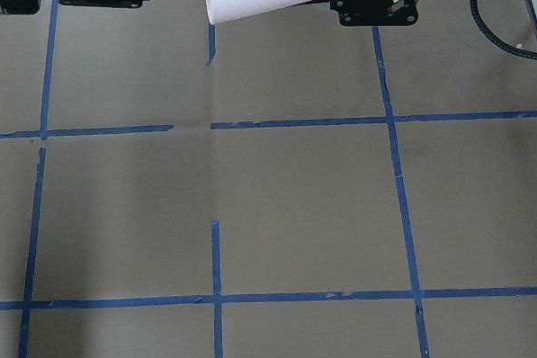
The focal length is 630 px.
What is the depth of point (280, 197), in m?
0.835
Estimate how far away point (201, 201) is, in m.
0.841
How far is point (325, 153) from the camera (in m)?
0.861
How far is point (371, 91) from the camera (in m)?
0.896
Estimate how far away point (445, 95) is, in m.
0.883
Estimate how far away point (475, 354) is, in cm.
74.4
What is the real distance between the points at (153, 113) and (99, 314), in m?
0.285
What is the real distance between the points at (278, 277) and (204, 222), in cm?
11.8
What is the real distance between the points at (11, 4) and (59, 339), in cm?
53.1
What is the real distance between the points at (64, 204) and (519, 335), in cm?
59.0
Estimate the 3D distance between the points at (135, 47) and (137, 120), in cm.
12.3
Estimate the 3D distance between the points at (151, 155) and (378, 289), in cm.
34.3
